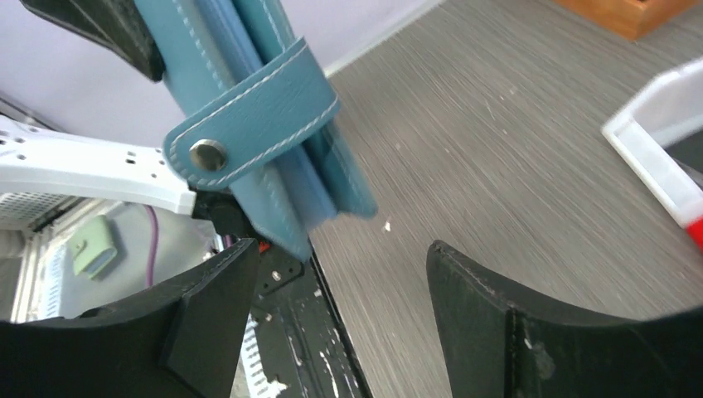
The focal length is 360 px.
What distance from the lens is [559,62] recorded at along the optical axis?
46.0cm

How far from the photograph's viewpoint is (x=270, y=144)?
10.0cm

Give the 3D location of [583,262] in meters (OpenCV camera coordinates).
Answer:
(0.230, 0.057, 0.346)

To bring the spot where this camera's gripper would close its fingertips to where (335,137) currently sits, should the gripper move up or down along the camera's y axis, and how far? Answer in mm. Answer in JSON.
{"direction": "up", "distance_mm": 38}

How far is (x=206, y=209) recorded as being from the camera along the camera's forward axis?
0.41 m

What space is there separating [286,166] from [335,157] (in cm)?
1.6

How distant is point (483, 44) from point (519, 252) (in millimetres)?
324

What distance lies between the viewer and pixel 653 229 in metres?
0.34

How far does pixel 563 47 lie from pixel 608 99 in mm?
104

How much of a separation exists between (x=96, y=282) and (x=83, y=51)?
38.0 centimetres

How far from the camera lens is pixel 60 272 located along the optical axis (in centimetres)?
67.5

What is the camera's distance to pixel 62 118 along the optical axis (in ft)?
1.99

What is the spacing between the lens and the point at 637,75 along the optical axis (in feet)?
1.35

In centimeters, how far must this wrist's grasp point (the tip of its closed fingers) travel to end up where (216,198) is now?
28.7

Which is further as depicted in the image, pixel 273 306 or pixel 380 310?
pixel 273 306

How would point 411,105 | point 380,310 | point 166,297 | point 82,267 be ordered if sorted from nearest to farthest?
point 166,297, point 380,310, point 411,105, point 82,267

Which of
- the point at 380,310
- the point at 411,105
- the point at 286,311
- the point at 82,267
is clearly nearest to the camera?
the point at 380,310

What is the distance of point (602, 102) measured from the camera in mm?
412

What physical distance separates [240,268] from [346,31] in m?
0.66

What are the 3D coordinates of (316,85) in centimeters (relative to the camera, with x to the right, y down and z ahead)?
(-0.8, -3.2, 9.7)

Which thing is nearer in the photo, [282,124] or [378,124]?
[282,124]

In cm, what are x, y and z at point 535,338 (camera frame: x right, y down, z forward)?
(3.4, 2.5, 6.5)

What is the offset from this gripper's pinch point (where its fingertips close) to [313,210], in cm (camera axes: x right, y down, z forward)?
(-0.8, -1.6, -2.7)

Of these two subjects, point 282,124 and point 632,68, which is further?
point 632,68

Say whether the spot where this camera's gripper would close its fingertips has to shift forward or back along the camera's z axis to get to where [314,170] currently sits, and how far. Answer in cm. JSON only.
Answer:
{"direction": "back", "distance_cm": 3.3}

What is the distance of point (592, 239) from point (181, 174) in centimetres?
38.5

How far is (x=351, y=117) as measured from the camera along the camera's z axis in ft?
1.85
